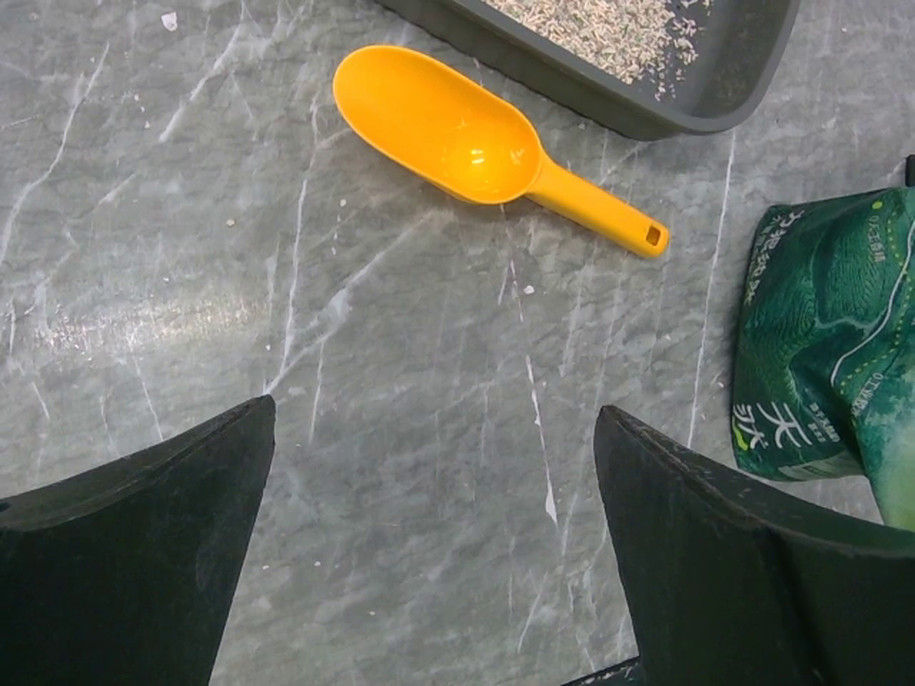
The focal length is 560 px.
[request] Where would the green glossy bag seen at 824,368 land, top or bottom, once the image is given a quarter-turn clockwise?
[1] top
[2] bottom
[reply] [2]
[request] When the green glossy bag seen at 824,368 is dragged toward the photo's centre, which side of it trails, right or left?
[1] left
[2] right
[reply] [2]
